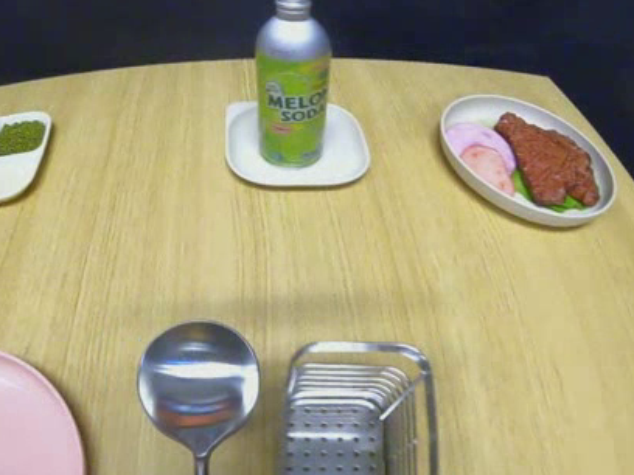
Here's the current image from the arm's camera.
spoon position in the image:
(201, 390)
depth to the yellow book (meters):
Not visible.
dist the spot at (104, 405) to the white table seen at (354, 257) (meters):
Not in the image.
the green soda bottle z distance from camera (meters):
0.388
